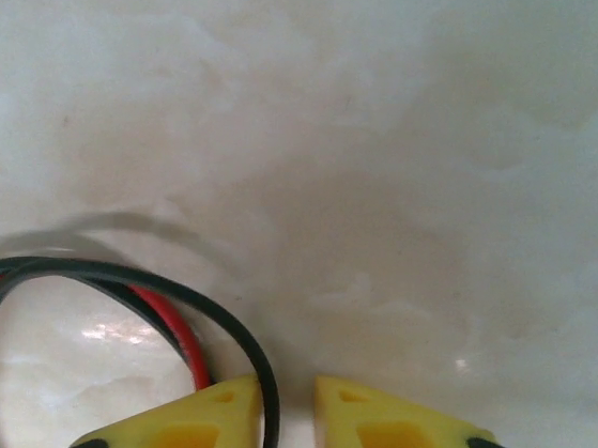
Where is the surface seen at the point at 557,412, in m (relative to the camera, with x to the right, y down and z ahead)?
(0.054, 0.039, 0.088)

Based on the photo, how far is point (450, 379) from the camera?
0.088m

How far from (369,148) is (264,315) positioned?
4.0 centimetres

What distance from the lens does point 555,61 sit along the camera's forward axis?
0.237ft

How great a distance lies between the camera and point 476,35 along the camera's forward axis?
2.85 inches

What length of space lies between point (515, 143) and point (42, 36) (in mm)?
90

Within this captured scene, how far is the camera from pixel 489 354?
0.282ft

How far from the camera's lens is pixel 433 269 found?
0.272 feet

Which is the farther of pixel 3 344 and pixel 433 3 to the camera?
pixel 3 344

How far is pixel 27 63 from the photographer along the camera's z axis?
0.080m

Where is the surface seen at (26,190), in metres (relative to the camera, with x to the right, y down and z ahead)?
(-0.057, -0.007, 0.086)

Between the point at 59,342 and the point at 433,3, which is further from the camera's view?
the point at 59,342

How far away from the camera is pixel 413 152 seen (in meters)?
0.078

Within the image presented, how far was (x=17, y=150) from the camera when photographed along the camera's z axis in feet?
0.276

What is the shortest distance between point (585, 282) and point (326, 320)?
0.164ft

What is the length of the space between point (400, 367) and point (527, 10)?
0.070 metres
